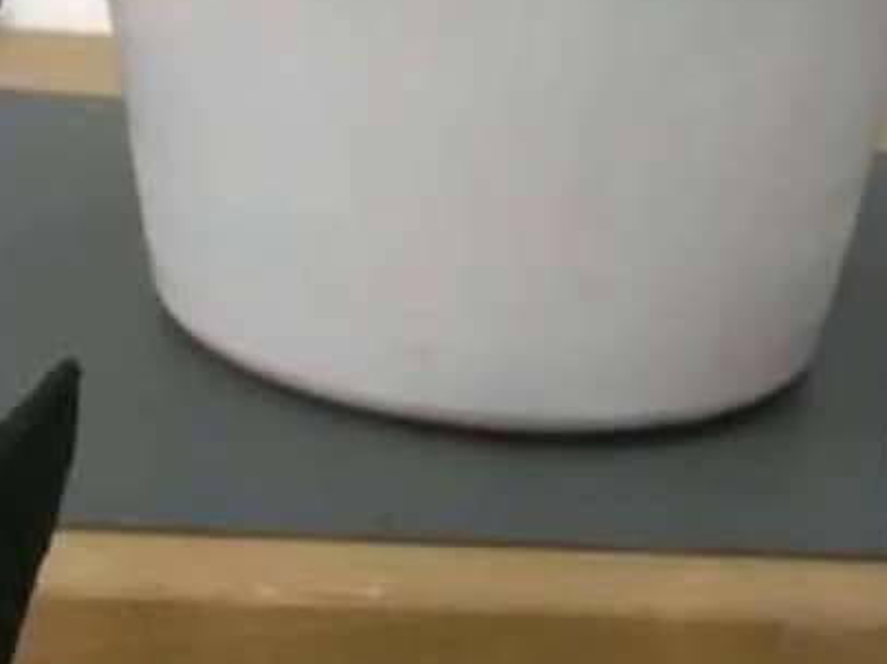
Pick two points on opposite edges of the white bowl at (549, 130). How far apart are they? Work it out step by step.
True size ≈ 18.1 cm
Edge pixels: (127, 115), (879, 143)
Size in the image = √((879 - 127)² + (143 - 115)²) = 753 px
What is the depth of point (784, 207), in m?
0.243
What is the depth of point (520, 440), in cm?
25.1
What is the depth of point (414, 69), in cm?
21.4
